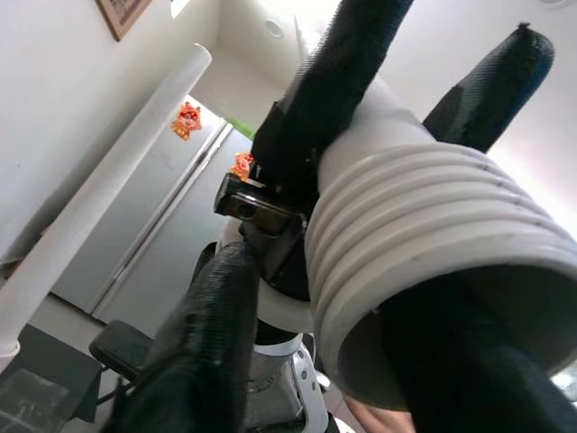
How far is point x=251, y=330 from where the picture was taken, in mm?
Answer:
68 mm
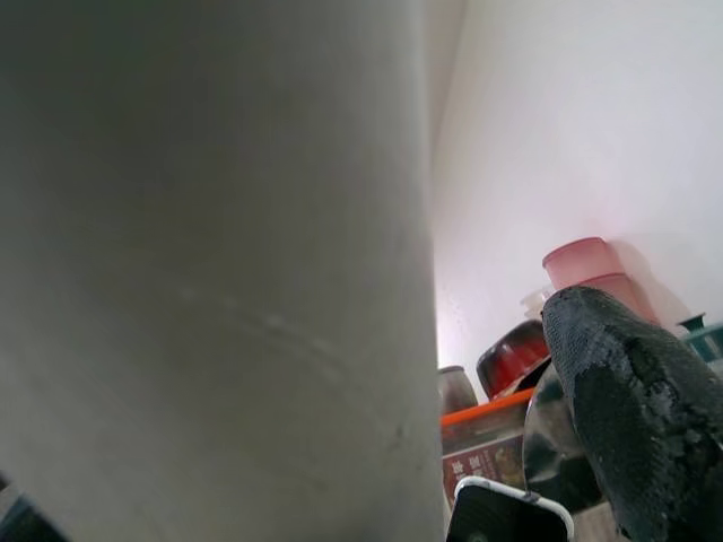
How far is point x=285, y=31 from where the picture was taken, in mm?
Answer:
81 mm
